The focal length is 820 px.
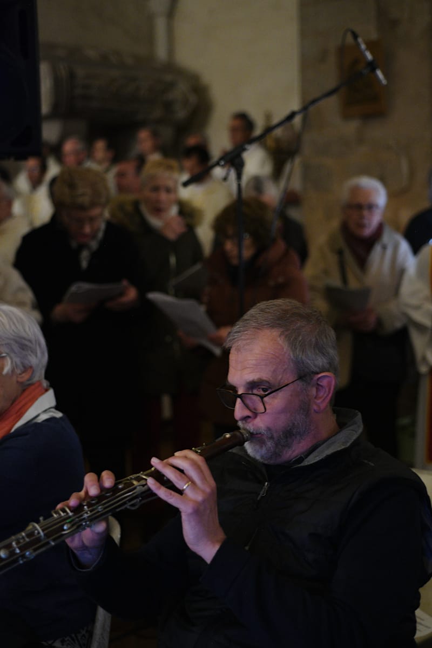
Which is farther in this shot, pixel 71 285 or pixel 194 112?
pixel 194 112

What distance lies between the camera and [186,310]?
3.36m

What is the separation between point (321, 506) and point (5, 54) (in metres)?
1.58

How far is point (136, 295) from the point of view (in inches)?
145

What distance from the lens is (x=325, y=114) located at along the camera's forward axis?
5688mm

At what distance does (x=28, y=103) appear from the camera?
2.43 meters

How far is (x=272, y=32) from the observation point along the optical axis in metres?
8.25

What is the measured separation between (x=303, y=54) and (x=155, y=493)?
15.8 ft

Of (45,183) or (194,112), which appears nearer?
(45,183)

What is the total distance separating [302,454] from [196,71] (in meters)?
8.12

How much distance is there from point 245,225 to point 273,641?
225 centimetres

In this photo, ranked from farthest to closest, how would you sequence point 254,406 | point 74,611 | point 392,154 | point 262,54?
point 262,54 → point 392,154 → point 74,611 → point 254,406

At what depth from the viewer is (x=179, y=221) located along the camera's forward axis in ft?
13.9

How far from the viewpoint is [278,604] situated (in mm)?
1436

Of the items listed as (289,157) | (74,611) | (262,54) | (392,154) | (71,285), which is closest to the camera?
(74,611)

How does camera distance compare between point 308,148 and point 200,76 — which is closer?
point 308,148

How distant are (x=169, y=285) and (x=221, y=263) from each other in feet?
2.02

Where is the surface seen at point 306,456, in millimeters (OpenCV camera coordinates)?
(185, 270, 1677)

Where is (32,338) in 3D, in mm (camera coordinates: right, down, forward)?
(-472, 38, 2109)

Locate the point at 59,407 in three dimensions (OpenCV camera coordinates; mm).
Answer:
(-671, 359, 3510)

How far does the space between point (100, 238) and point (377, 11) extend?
9.22 ft

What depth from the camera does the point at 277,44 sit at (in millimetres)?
8219

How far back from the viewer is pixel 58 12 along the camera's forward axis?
8.57 metres
